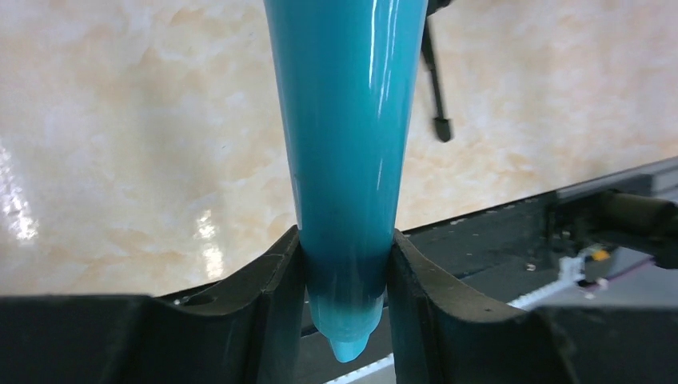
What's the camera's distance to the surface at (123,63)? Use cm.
20.5 centimeters
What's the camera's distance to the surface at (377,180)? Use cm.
9.0 centimeters
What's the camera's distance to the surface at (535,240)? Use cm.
38.7 centimeters
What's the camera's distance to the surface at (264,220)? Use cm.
26.0 centimeters
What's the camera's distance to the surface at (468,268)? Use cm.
35.3 centimeters
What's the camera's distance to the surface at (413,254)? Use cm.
11.0 centimeters
